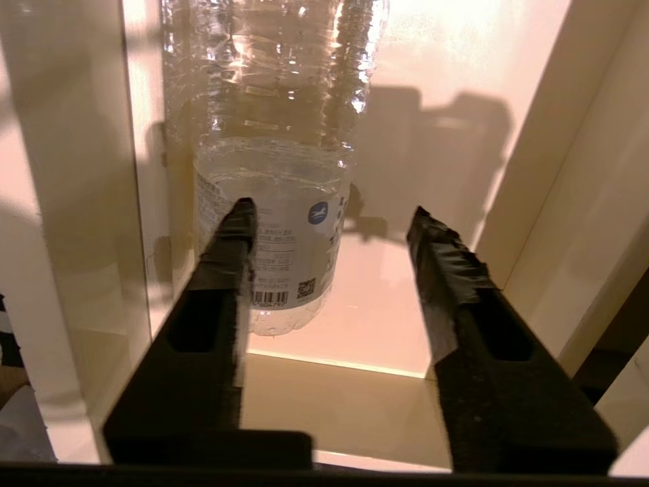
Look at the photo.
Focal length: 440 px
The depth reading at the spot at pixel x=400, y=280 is 10.4 inches.
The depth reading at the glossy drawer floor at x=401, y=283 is 10.5 inches.
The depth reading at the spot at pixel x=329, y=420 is 11.2 inches.
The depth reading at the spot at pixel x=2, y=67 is 3.7 inches.
